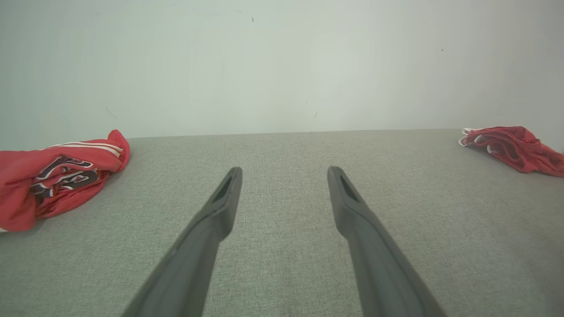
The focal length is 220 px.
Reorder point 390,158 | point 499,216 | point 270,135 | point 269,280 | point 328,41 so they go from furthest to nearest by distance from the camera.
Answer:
point 328,41, point 270,135, point 390,158, point 499,216, point 269,280

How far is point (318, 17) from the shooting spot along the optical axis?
53.4 centimetres

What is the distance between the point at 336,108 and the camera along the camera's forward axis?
65.8 cm

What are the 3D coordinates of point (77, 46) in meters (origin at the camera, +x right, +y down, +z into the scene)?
(-0.505, -0.301, 0.489)

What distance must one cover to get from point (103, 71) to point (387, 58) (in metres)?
0.77

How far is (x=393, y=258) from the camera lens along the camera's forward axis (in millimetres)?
63

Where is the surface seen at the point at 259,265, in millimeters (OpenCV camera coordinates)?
(-23, 96, 208)

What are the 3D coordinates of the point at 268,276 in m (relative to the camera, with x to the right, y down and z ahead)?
(-0.014, 0.103, 0.200)

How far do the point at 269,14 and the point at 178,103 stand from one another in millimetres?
336

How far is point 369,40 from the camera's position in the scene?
57.6 centimetres

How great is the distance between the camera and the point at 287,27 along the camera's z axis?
537 mm

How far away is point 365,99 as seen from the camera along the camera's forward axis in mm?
655

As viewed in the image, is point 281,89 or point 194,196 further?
point 281,89

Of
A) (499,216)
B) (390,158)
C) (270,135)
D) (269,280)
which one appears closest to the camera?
(269,280)

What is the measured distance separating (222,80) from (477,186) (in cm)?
59.8

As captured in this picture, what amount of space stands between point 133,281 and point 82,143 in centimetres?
24.2

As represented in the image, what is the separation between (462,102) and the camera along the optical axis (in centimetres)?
70.6

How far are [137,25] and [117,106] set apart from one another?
0.22 meters

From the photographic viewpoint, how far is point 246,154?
37.9cm

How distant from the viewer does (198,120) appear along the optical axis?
2.030ft

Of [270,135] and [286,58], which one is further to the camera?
[286,58]

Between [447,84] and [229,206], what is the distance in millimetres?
858

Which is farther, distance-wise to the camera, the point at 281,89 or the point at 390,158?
the point at 281,89
